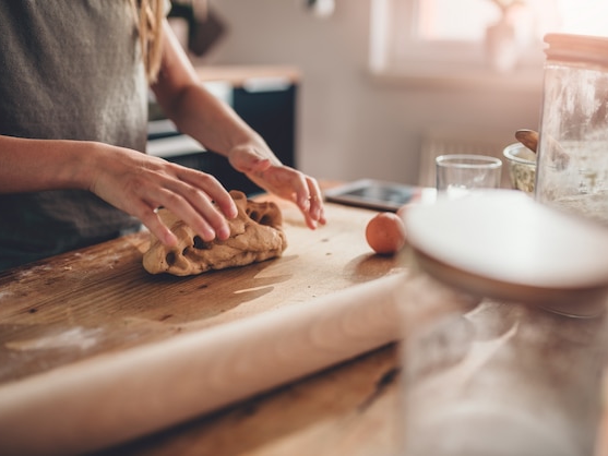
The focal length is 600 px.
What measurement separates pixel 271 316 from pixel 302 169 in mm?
2861

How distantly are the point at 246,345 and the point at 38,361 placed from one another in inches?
9.5

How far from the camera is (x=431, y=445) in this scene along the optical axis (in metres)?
0.47

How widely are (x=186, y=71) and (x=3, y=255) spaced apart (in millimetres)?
585

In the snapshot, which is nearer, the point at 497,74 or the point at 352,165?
the point at 497,74

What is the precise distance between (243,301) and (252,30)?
111 inches

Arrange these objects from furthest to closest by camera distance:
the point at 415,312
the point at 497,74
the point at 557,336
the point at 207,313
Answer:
the point at 497,74 > the point at 207,313 > the point at 557,336 > the point at 415,312

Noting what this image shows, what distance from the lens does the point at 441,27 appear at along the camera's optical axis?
2.94 m

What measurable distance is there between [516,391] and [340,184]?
0.97 metres

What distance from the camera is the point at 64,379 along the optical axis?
1.62 ft

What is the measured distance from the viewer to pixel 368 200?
4.23 feet

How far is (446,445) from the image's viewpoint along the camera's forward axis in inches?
18.6

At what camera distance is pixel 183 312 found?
0.74 meters

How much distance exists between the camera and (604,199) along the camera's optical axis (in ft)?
2.44

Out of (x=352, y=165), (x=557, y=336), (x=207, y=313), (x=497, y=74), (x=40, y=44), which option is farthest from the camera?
(x=352, y=165)

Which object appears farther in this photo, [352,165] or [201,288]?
[352,165]

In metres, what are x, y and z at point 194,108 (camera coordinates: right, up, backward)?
(-0.24, 0.27, -1.34)

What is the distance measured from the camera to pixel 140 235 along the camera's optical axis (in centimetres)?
109

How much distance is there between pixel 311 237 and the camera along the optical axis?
1.05m

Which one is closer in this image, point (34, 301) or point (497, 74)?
point (34, 301)

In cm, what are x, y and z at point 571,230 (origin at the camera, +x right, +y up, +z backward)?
(18, 0, -42)

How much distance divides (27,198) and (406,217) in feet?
2.88

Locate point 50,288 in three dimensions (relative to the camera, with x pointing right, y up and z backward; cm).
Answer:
(-35, -8, -82)
